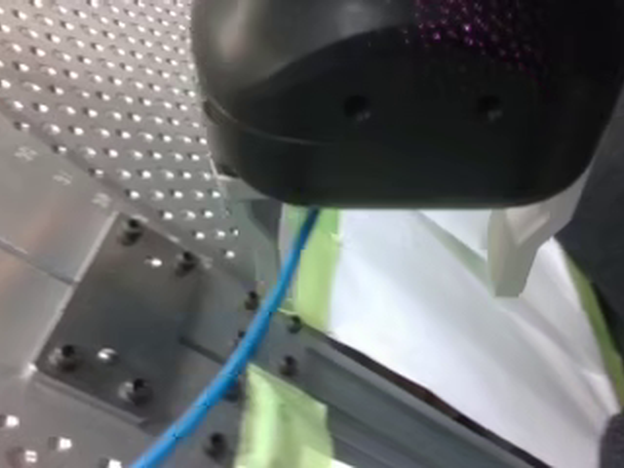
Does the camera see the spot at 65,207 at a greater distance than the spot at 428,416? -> no
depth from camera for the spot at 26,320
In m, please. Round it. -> 0.24 meters
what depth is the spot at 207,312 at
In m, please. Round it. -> 0.30 meters
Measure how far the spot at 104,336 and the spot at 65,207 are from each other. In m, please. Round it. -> 0.07 meters
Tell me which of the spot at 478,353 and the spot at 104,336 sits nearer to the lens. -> the spot at 104,336
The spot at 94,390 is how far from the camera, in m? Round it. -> 0.24 meters
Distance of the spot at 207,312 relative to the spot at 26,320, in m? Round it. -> 0.09 meters
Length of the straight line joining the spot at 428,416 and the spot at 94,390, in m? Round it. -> 0.22 meters
